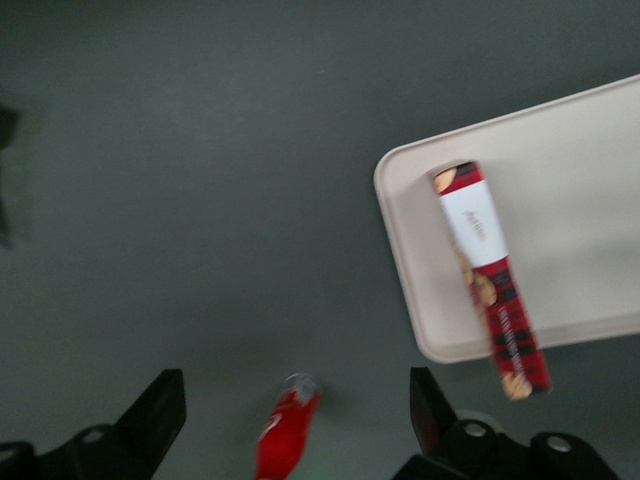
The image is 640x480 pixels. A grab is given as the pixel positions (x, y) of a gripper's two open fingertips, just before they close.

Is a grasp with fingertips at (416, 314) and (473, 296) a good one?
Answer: No

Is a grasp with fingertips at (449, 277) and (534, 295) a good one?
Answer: Yes

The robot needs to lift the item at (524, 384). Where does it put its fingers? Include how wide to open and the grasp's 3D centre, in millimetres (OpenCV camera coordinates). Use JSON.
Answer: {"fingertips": [[456, 287], [519, 268]], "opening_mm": 64, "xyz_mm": [172, 34, 403]}

